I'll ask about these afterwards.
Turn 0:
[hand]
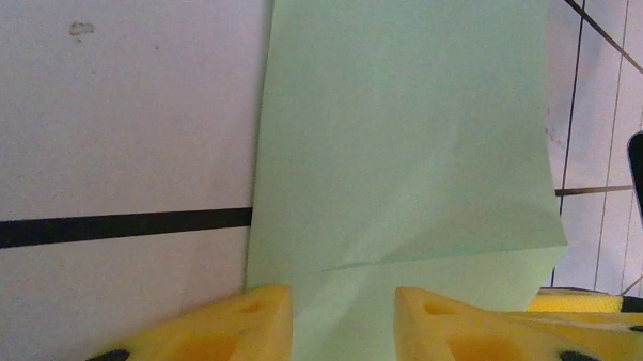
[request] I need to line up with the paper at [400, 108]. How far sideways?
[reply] 1.8 cm right
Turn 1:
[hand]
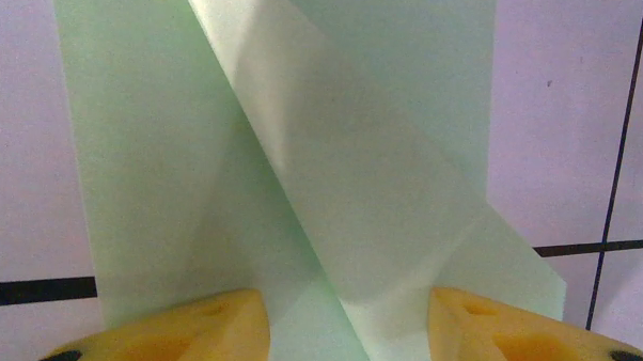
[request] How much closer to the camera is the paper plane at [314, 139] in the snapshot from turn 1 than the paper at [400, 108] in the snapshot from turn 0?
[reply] 3.2 cm
